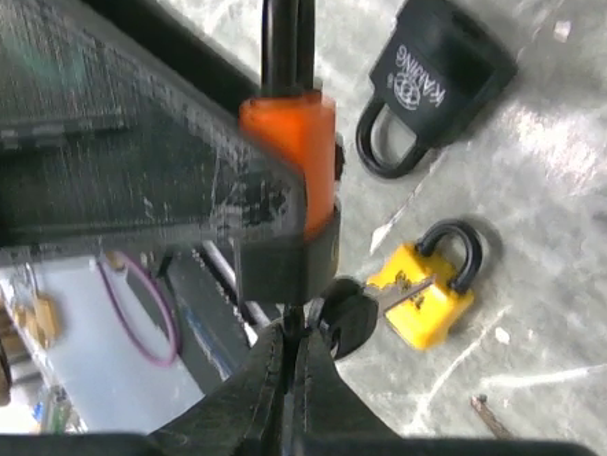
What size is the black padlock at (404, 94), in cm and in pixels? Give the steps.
Real size ≈ 8.3 cm
Endpoints: (357, 144), (477, 19)
Size in the image = √((477 - 357)² + (144 - 19)²) = 173 px
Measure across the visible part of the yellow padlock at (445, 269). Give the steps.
Real size ≈ 6.2 cm
Endpoints: (391, 324), (478, 237)
Size in the image = √((478 - 391)² + (324 - 237)²) = 123 px
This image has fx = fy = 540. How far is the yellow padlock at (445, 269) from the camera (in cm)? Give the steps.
Distance from the camera = focal length · real size / size in the image = 540 · 6.2 / 123 = 27.2 cm
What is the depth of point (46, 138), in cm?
10.1
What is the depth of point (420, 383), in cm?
32.2
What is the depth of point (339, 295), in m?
0.166
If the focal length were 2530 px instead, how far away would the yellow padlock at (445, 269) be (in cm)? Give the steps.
Distance from the camera = focal length · real size / size in the image = 2530 · 6.2 / 123 = 127.5 cm
